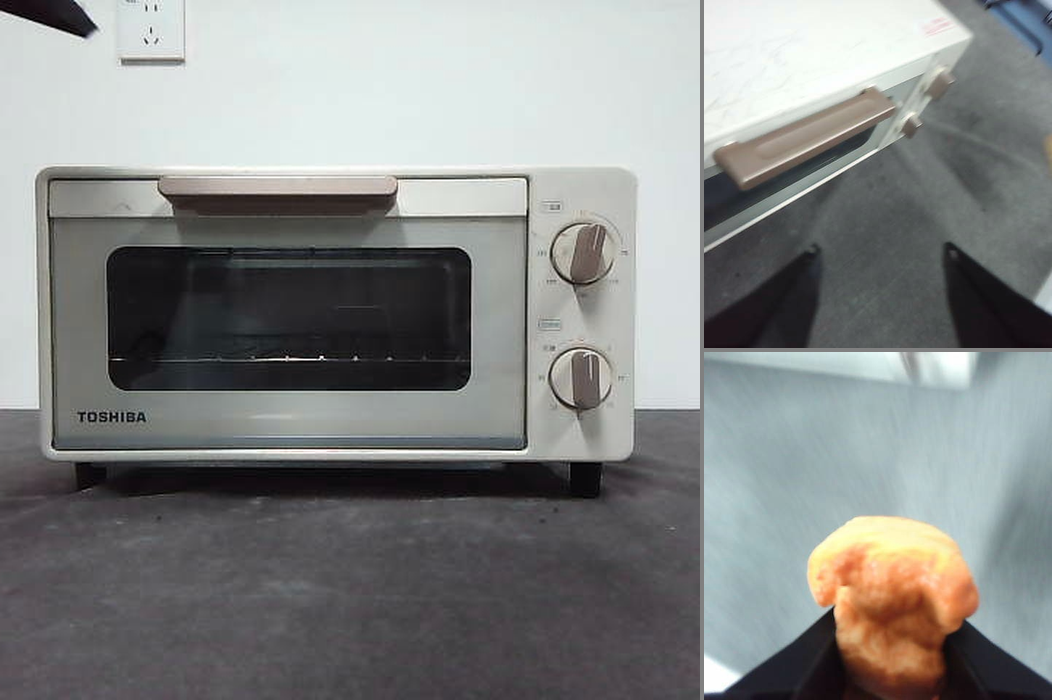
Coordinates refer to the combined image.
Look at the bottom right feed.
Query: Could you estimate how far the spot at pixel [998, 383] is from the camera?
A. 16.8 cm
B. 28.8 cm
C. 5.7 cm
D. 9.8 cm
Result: B.
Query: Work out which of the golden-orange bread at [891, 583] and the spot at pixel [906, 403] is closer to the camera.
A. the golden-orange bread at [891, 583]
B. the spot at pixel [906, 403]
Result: A.
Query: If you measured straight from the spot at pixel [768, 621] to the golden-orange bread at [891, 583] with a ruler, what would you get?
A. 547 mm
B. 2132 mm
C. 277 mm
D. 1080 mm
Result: C.
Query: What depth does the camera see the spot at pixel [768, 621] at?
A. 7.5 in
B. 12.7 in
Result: B.
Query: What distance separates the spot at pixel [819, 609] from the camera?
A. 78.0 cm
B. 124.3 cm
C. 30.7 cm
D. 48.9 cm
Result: C.
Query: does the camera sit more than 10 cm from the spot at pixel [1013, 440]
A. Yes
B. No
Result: A.
